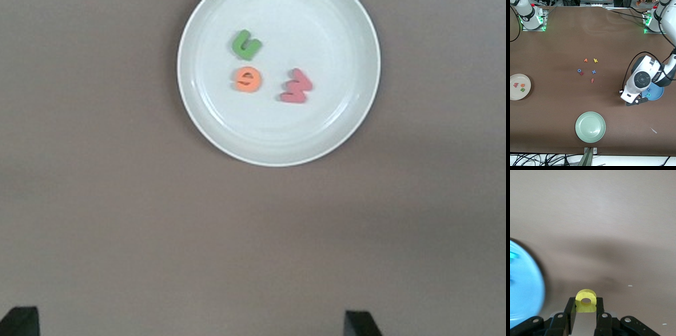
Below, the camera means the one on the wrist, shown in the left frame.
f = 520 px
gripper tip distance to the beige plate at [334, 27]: 0.398m.
